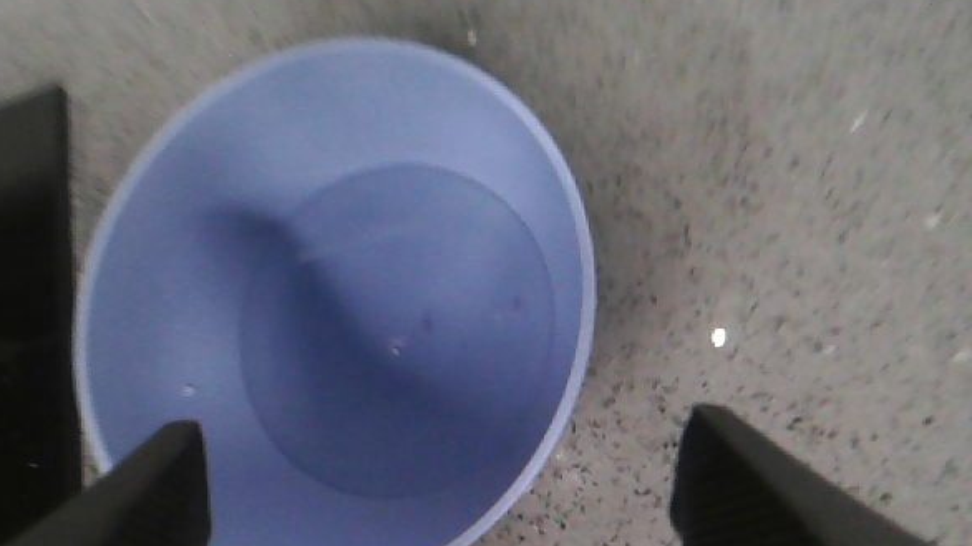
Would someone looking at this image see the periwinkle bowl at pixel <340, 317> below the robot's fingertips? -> no
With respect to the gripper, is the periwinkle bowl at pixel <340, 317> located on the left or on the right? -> left
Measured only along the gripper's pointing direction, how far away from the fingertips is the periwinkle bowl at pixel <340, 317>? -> 16.3 cm
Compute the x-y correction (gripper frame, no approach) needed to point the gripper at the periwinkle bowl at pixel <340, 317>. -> left 3.6 cm and down 5.2 cm
